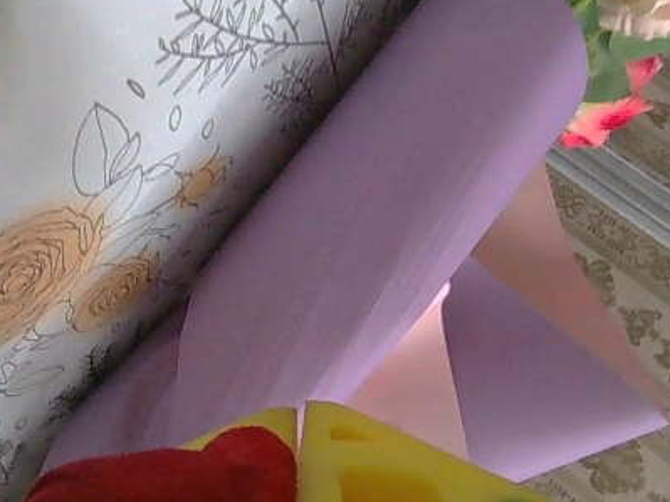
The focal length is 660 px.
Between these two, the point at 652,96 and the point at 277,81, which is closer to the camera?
the point at 277,81

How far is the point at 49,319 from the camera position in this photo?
156mm

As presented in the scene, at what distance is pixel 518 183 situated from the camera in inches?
6.61

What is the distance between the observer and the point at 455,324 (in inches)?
8.09

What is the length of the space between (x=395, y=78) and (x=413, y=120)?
14mm

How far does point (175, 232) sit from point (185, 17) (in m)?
0.074

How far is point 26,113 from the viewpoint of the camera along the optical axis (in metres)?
0.102

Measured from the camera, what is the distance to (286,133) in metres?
0.195

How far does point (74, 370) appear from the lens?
0.189 metres

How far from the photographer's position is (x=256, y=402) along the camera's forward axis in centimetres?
16.0

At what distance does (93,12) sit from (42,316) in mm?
82

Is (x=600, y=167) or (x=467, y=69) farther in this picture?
(x=600, y=167)

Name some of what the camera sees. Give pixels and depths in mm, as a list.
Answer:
- bouquet (412,214): 155 mm

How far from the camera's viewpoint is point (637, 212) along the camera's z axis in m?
0.784

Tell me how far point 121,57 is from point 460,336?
134 millimetres

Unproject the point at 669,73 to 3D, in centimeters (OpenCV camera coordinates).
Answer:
(29.6, -15.8, 59.0)

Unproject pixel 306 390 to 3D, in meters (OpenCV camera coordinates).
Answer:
(-0.007, 0.033, 0.160)

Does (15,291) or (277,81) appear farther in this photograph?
(277,81)
